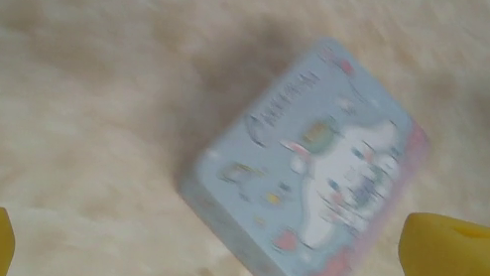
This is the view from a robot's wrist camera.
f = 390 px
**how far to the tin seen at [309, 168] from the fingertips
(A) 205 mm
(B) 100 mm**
(A) 205 mm

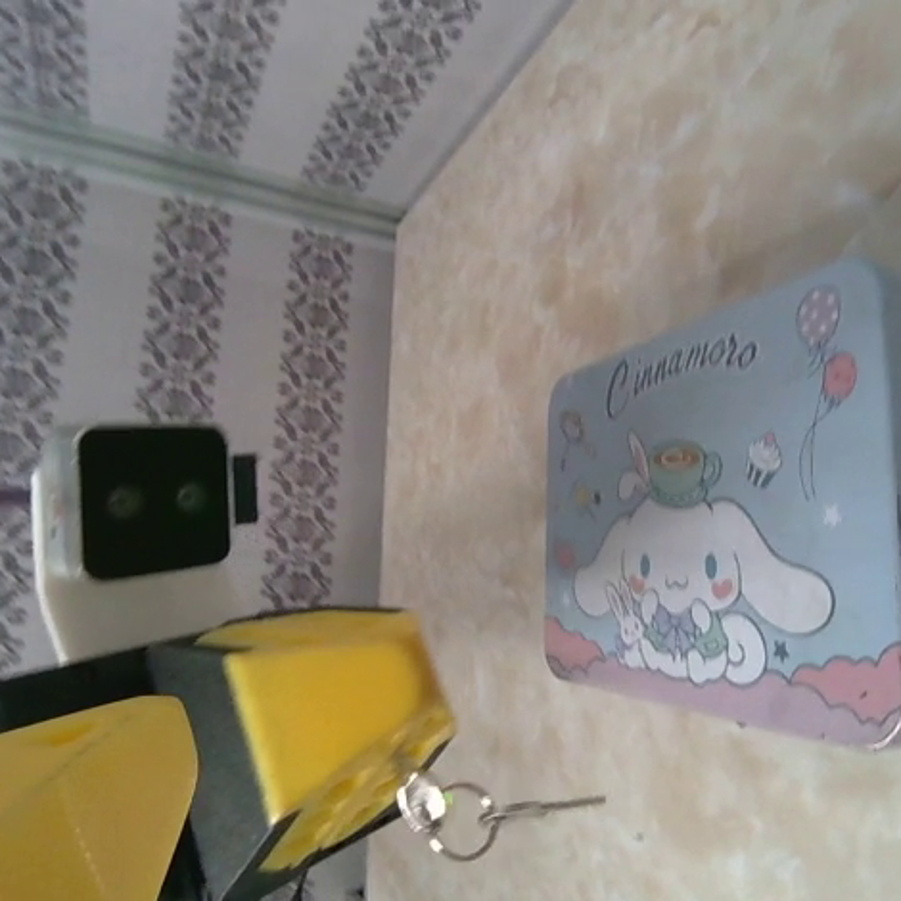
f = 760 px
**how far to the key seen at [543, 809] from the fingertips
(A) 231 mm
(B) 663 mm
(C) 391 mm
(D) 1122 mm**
(C) 391 mm

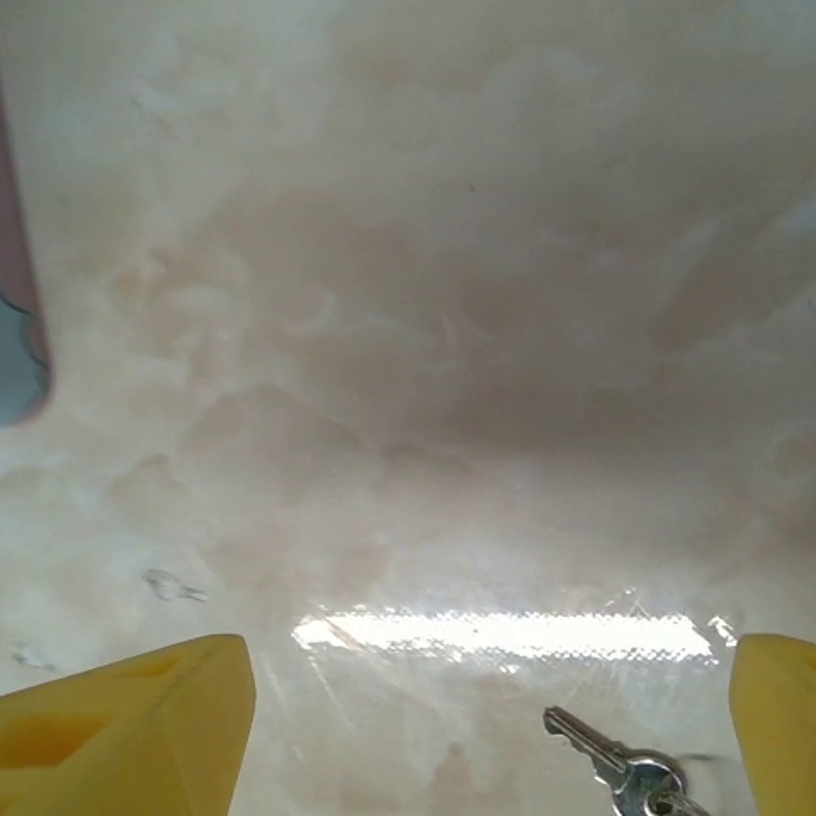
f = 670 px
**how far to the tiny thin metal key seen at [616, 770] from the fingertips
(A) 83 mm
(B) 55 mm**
(B) 55 mm

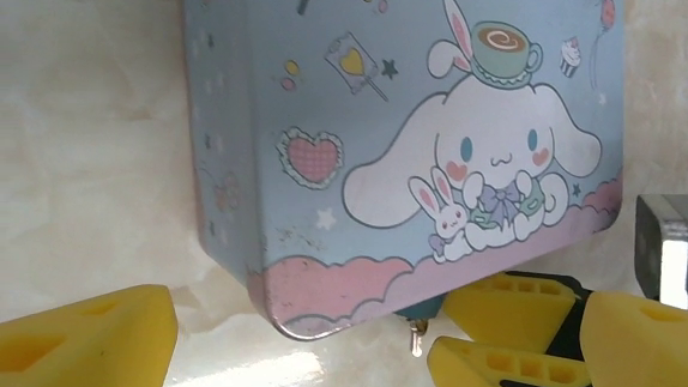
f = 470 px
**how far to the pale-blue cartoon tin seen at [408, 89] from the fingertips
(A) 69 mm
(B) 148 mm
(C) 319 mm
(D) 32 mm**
(A) 69 mm

